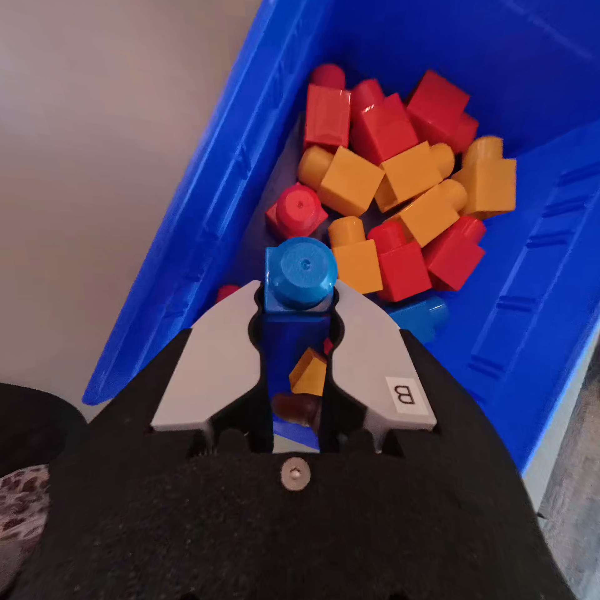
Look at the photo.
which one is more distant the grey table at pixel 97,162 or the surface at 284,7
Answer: The grey table at pixel 97,162.
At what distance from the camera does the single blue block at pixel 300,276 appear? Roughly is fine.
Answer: 93 millimetres.
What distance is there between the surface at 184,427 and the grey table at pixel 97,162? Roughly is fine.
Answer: 227 millimetres.
